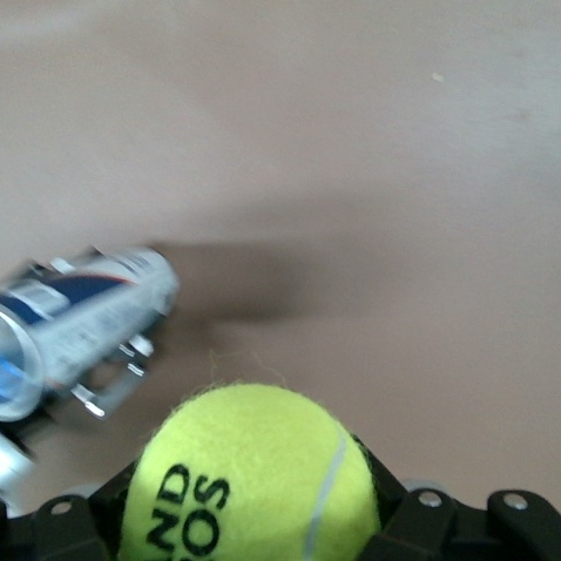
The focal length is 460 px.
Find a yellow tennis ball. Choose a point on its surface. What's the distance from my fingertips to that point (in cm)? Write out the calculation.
Where the fingertips would meet: at (260, 446), depth: about 16.4 cm
Yellow tennis ball: at (249, 475), depth: about 9.9 cm
Forward = object depth - fingertip depth = 9.9 - 16.4 = -6.5 cm
Right of the fingertips: about 0.2 cm
Down from the fingertips: about -1.7 cm
Straight-line distance = sqrt(forward^2 + right^2 + down^2) = sqrt((-6.5)^2 + 0.2^2 + (-1.7)^2) = 6.7 cm
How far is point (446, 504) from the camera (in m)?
0.107
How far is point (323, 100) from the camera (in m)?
0.392
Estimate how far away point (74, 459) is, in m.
0.561
